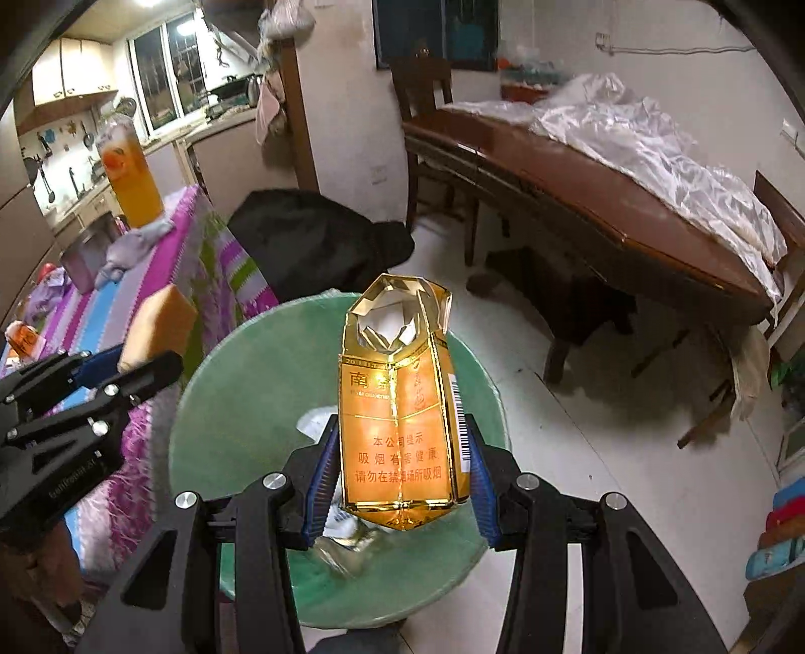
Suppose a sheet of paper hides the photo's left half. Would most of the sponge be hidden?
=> Yes
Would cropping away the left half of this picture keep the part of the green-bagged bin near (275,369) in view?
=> No
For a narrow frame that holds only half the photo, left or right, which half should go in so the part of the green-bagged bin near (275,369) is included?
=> Left
